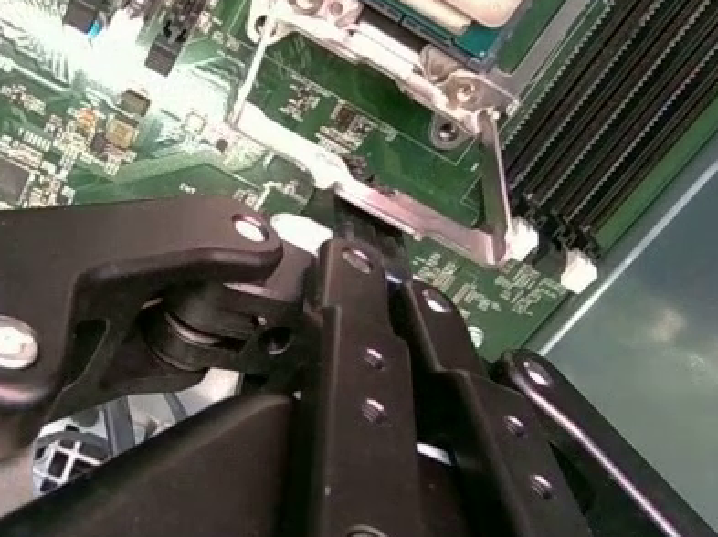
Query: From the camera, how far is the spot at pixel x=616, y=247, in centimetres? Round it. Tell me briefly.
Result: Measured from the camera, the spot at pixel x=616, y=247 is 22 cm away.
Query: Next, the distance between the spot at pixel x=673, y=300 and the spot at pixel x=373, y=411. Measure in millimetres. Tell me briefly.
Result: The distance from the spot at pixel x=673, y=300 to the spot at pixel x=373, y=411 is 134 mm.
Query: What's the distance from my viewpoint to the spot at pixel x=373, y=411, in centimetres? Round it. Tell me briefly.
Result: The depth of the spot at pixel x=373, y=411 is 9 cm.
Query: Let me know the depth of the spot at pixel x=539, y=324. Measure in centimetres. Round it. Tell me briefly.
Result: Seen from the camera, the spot at pixel x=539, y=324 lies at a depth of 23 cm.
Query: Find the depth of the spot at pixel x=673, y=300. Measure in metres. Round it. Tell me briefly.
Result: From the lens, the spot at pixel x=673, y=300 is about 0.19 m away.
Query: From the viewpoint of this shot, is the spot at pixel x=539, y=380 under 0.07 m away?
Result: No.
